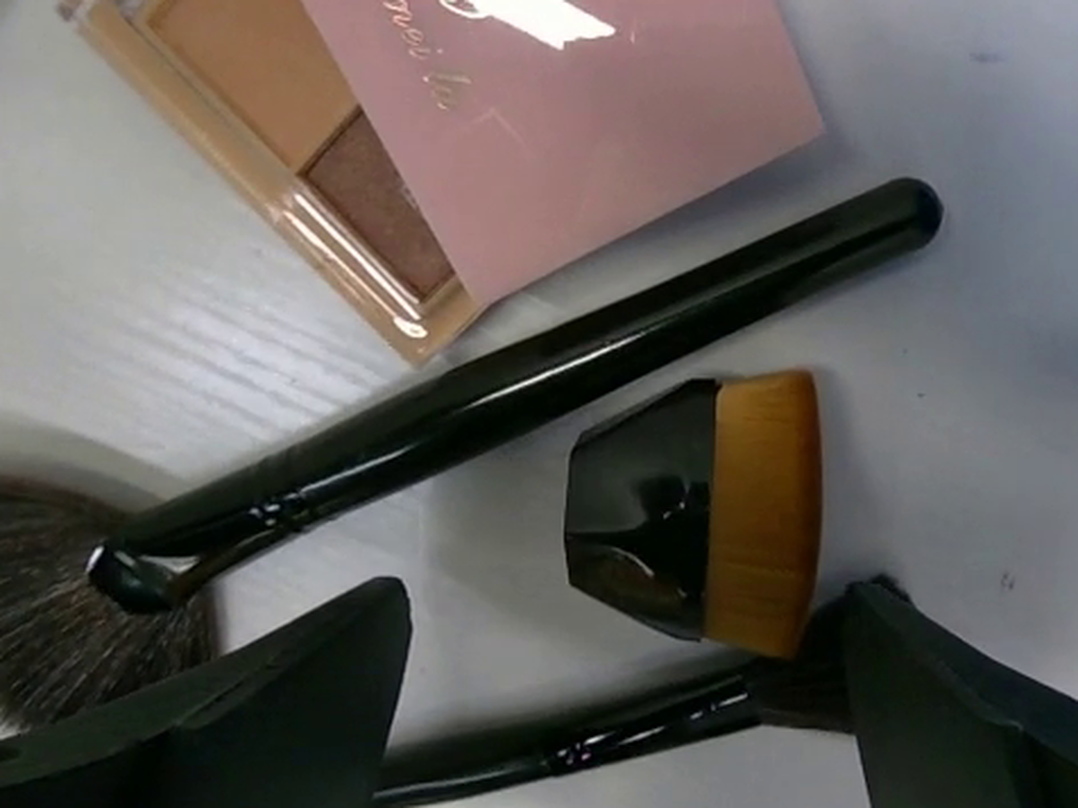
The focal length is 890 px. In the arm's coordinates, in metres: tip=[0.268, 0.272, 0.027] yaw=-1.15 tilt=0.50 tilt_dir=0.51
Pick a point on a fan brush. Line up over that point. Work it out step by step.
Fan brush: at (524, 370)
Spot straight below the gripper: (621, 601)
Gap right in the image ≈ -0.016 m
Gap up in the image ≈ 0.039 m
Image right, in the arm's axes = (cos(yaw), sin(yaw)) = (cos(-1.15), sin(-1.15)) = (0.408, -0.913)
Image up, in the arm's axes = (-sin(yaw), cos(yaw)) = (0.913, 0.408)
Move = gap right · image right + gap up · image up = -0.016 · (0.408, -0.913) + 0.039 · (0.913, 0.408) = (0.029, 0.031) m
Goal = tip + move = (0.268, 0.272) + (0.029, 0.031) = (0.297, 0.303) m
Distance to move = √(0.029² + 0.031²) = 0.042 m
Already lined up (within 0.02 m)? 0.042 ≥ 0.02, so no
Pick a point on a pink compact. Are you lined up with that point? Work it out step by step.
Pink compact: at (524, 66)
Spot straight below the gripper: (621, 601)
Gap right in the image ≈ -0.010 m
Gap up in the image ≈ 0.080 m
Image right, in the arm's axes = (cos(yaw), sin(yaw)) = (cos(-1.15), sin(-1.15)) = (0.408, -0.913)
Image up, in the arm's axes = (-sin(yaw), cos(yaw)) = (0.913, 0.408)
Move = gap right · image right + gap up · image up = -0.010 · (0.408, -0.913) + 0.080 · (0.913, 0.408) = (0.069, 0.042) m
Goal = tip + move = (0.268, 0.272) + (0.069, 0.042) = (0.337, 0.314) m
Distance to move = √(0.069² + 0.042²) = 0.081 m
Lined up (within 0.02 m)? 0.081 ≥ 0.02, so no
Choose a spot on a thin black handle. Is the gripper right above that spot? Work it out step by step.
Thin black handle: at (571, 745)
Spot straight below the gripper: (621, 601)
Gap right in the image ≈ -0.011 m
Gap up in the image ≈ -0.034 m
Image right, in the arm's axes = (cos(yaw), sin(yaw)) = (cos(-1.15), sin(-1.15)) = (0.408, -0.913)
Image up, in the arm's axes = (-sin(yaw), cos(yaw)) = (0.913, 0.408)
Move = gap right · image right + gap up · image up = -0.011 · (0.408, -0.913) + (-0.034) · (0.913, 0.408) = (-0.036, -0.004) m
Goal = tip + move = (0.268, 0.272) + (-0.036, -0.004) = (0.232, 0.268) m
Distance to move = √((-0.036)² + (-0.004)²) = 0.036 m
Lined up (within 0.02 m)? 0.036 ≥ 0.02, so no
